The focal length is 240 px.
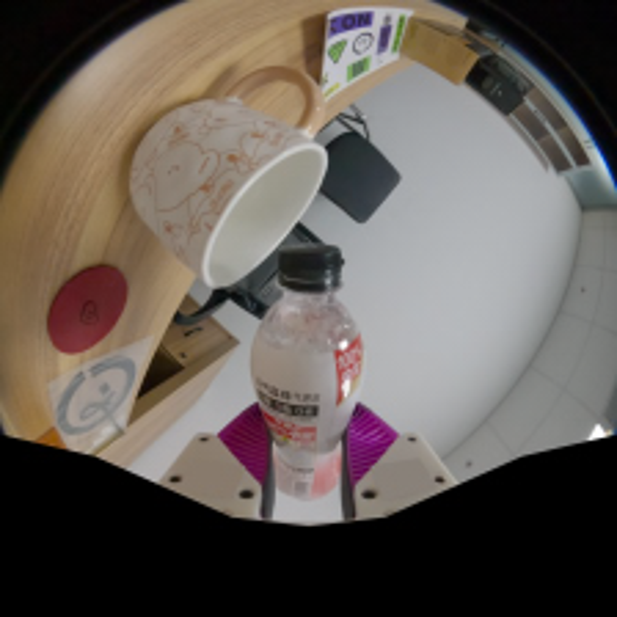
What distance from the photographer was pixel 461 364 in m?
1.389

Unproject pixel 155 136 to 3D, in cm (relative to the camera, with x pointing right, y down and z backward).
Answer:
(-7.4, -8.3, -7.4)

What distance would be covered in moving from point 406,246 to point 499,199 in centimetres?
91.5

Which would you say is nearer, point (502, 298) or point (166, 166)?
point (166, 166)

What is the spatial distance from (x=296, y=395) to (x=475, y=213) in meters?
1.701

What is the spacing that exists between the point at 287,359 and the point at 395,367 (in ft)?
4.869

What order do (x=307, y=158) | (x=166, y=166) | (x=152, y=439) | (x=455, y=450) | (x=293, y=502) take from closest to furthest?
(x=166, y=166) → (x=307, y=158) → (x=152, y=439) → (x=293, y=502) → (x=455, y=450)

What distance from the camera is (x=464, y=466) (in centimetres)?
125.5

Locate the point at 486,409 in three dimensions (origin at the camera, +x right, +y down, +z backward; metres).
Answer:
(1.465, 0.837, -1.437)

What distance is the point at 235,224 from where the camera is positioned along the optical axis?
150mm

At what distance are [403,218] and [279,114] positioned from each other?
50.92 inches

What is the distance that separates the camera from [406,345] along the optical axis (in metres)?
1.393

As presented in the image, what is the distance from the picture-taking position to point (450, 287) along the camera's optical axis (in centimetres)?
131.2

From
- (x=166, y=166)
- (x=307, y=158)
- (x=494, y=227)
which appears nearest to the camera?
(x=166, y=166)

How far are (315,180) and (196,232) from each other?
3.33 inches

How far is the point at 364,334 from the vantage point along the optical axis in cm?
140.1

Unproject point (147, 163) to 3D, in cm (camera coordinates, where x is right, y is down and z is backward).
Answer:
(-7.6, -6.8, -7.7)

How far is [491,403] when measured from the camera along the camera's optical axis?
56.15 inches

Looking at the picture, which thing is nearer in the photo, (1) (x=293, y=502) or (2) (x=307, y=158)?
(2) (x=307, y=158)

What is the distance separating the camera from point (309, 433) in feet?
0.340

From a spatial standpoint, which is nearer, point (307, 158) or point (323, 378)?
point (323, 378)

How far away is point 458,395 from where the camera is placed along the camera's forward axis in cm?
142.9

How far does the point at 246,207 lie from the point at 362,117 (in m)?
1.099
